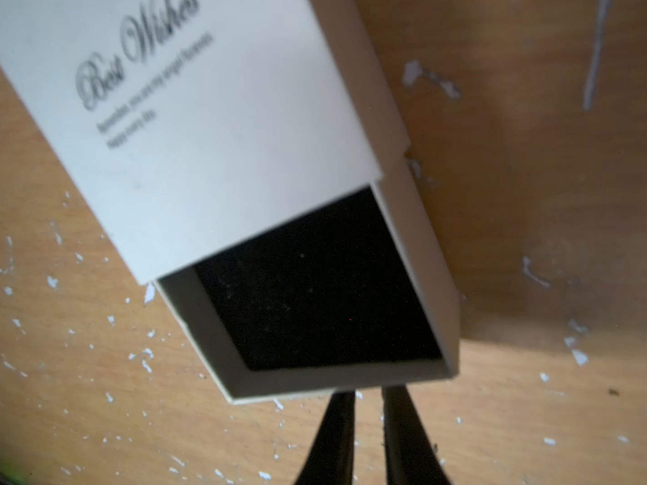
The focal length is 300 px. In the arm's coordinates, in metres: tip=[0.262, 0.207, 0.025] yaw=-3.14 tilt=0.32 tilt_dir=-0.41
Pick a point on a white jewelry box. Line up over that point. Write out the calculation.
White jewelry box: at (188, 61)
Where the gripper would land: (376, 340)
Error right in the picture ≈ -0.031 m
Error up in the picture ≈ 0.085 m
Picture right, in the arm's axes = (cos(yaw), sin(yaw)) = (cos(-3.14), sin(-3.14)) = (-1.000, -0.002)
Picture up, in the arm's axes = (-sin(yaw), cos(yaw)) = (0.002, -1.000)
Move = error right × picture right + error up × picture up = -0.031 × (-1.000, -0.002) + 0.085 × (0.002, -1.000) = (0.031, -0.085) m
New position = tip + move = (0.262, 0.207) + (0.031, -0.085) = (0.293, 0.122) m
Length of the move = √(0.031² + (-0.085)²) = 0.090 m
Lined up to begin with (within 0.02 m)? 0.090 ≥ 0.02, so no
